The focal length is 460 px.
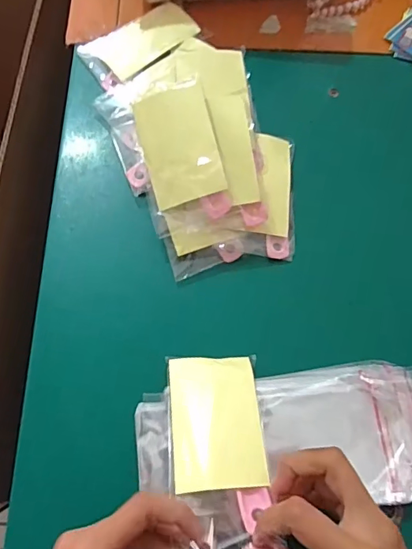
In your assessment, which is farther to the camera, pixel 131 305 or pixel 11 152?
pixel 11 152

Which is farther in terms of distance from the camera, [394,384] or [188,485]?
[394,384]

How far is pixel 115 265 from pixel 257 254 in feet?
0.383

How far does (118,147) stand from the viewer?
0.404 meters

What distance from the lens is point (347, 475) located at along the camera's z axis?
0.865 ft

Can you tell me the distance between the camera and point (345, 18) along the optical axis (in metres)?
0.467

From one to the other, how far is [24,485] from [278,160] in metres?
0.316

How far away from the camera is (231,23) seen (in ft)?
1.501

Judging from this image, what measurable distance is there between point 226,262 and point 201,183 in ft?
0.229

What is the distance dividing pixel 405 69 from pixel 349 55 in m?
0.056

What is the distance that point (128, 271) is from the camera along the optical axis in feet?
1.223

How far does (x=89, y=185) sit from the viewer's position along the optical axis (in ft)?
1.290

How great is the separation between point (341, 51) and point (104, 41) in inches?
9.34

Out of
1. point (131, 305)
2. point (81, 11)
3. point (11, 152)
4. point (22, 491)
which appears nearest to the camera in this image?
point (22, 491)

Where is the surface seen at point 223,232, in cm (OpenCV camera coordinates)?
(1.3, -3.4, 36.9)

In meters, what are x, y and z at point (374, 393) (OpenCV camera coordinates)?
(0.121, 0.086, 0.334)

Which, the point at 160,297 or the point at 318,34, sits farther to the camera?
the point at 318,34

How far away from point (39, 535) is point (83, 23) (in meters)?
0.453

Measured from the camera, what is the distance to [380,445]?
32.6cm

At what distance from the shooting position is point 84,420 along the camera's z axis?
0.342 m

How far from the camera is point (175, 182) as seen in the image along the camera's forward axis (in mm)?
359

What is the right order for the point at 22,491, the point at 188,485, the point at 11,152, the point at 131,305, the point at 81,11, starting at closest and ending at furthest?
the point at 188,485, the point at 22,491, the point at 131,305, the point at 11,152, the point at 81,11

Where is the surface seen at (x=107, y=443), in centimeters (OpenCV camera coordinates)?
(-7.3, 12.3, 33.8)
